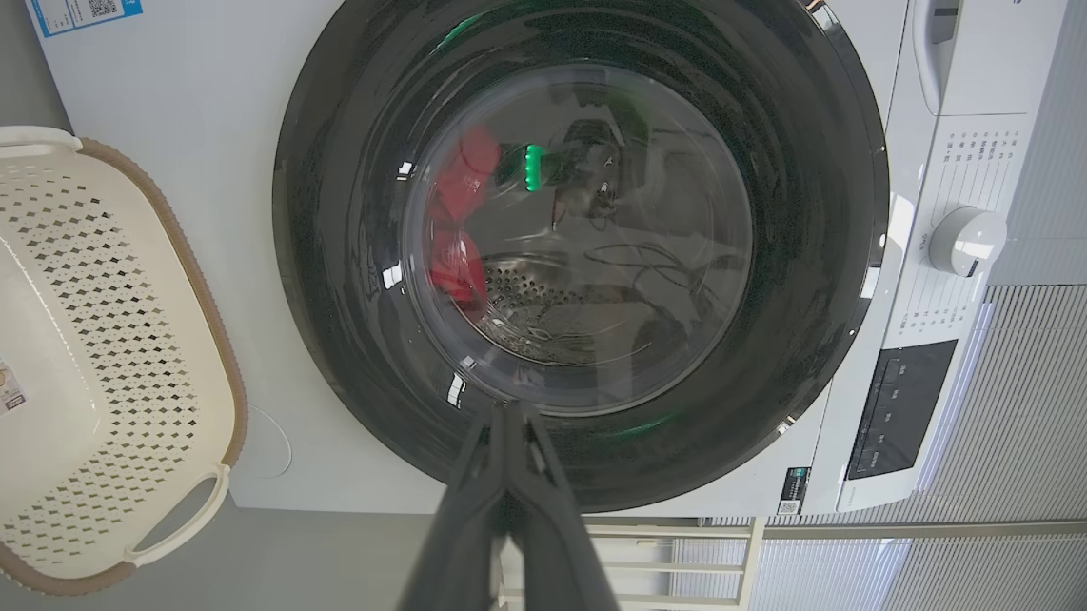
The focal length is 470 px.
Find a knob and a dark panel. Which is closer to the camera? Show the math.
Knob: at (973, 241), depth ≈ 33.3 cm
Dark panel: at (897, 410), depth ≈ 40.6 cm
Compare the depths: 33.3 < 40.6
Closer: knob
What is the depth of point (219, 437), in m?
0.418
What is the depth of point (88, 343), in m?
0.404
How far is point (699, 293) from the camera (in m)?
0.386
